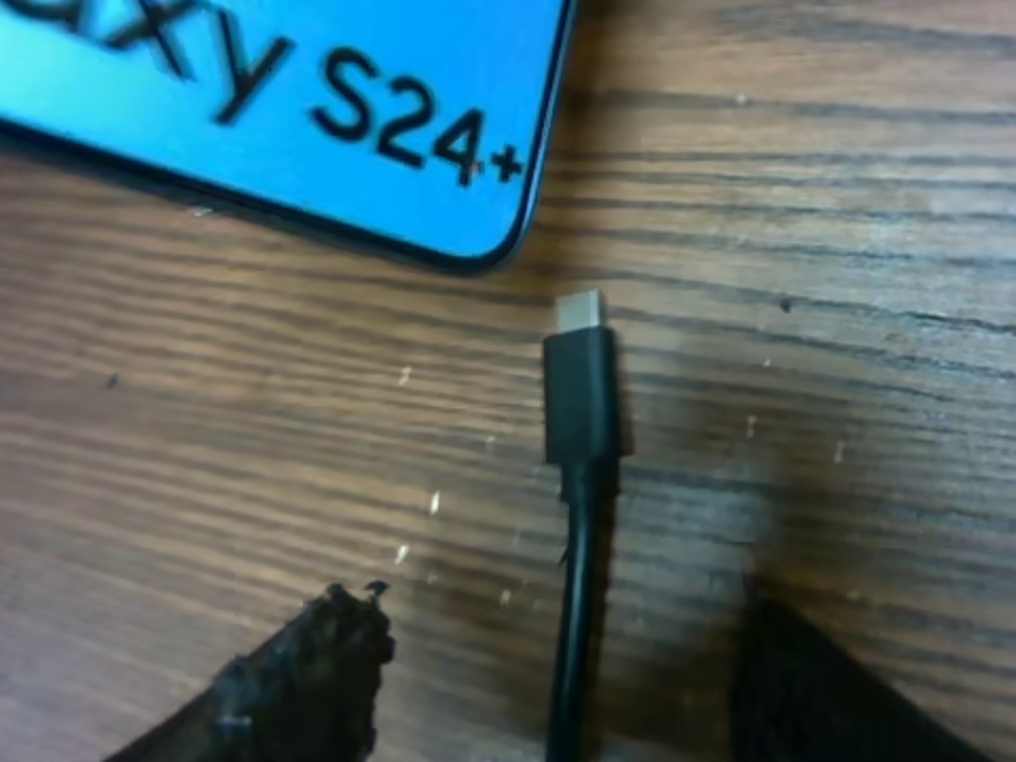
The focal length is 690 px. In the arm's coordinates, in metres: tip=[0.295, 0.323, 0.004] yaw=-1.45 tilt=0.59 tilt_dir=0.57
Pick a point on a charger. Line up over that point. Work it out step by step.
Charger: pixel (574, 538)
Where the gripper would land: (586, 612)
Gap right in the image ≈ -0.002 m
Gap up in the image ≈ 0.011 m
Image right, in the arm's axes = (cos(yaw), sin(yaw)) = (cos(-1.45), sin(-1.45)) = (0.121, -0.993)
Image up, in the arm's axes = (-sin(yaw), cos(yaw)) = (0.993, 0.121)
Move = gap right * image right + gap up * image up = -0.002 * (0.121, -0.993) + 0.011 * (0.993, 0.121) = (0.011, 0.003) m
Target = tip + move = (0.295, 0.323) + (0.011, 0.003) = (0.306, 0.326) m
Length of the move = sqrt(0.011^2 + 0.003^2) = 0.011 m
Lined up before moving (within 0.02 m)? 0.011 < 0.02, so yes
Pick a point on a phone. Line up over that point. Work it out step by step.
Phone: pixel (216, 87)
Where the gripper would land: (586, 612)
Gap right in the image ≈ -0.017 m
Gap up in the image ≈ 0.056 m
Image right, in the arm's axes = (cos(yaw), sin(yaw)) = (cos(-1.45), sin(-1.45)) = (0.121, -0.993)
Image up, in the arm's axes = (-sin(yaw), cos(yaw)) = (0.993, 0.121)
Move = gap right * image right + gap up * image up = -0.017 * (0.121, -0.993) + 0.056 * (0.993, 0.121) = (0.054, 0.024) m
Target = tip + move = (0.295, 0.323) + (0.054, 0.024) = (0.349, 0.347) m
Length of the move = sqrt(0.054^2 + 0.024^2) = 0.059 m
Lined up before moving (within 0.02 m)? 0.059 >= 0.02, so no
